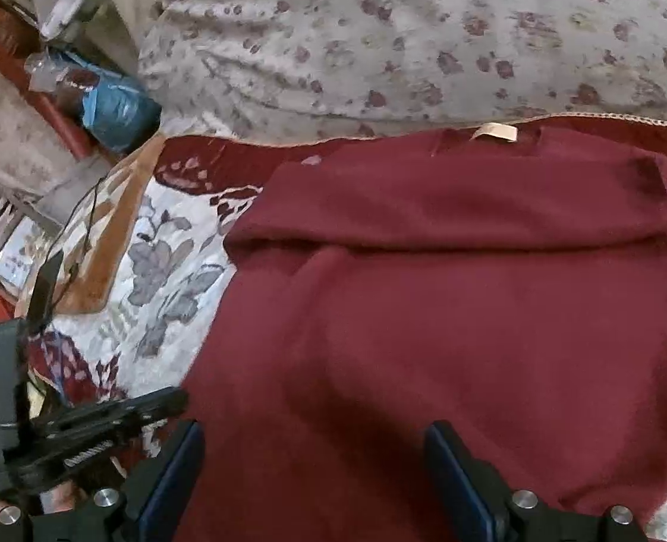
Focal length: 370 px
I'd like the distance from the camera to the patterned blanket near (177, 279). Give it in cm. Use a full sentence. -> The estimated depth of the patterned blanket near (177, 279) from the camera is 44.5 centimeters.
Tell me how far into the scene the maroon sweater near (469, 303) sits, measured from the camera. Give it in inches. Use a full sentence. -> Measured from the camera, the maroon sweater near (469, 303) is 7.4 inches away.
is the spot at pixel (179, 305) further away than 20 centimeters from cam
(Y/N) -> Y
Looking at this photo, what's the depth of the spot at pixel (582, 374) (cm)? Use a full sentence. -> Relative to the camera, the spot at pixel (582, 374) sits at a depth of 13.1 centimeters.
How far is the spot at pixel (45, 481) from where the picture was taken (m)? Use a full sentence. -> The spot at pixel (45, 481) is at a depth of 0.133 meters.
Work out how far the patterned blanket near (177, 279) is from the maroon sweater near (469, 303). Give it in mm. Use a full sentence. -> In the real scene, the patterned blanket near (177, 279) and the maroon sweater near (469, 303) are separated by 377 millimeters, point to point.
